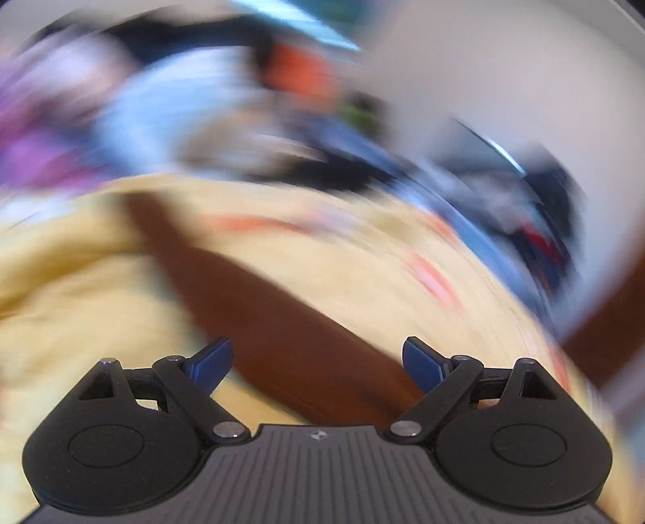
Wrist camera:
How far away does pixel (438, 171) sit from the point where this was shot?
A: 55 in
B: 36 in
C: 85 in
C
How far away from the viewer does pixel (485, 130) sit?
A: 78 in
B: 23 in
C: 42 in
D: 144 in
A
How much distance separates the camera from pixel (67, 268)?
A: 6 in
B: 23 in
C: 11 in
A
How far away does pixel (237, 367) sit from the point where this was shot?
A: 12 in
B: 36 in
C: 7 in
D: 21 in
C
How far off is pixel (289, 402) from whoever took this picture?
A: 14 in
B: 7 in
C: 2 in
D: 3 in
B
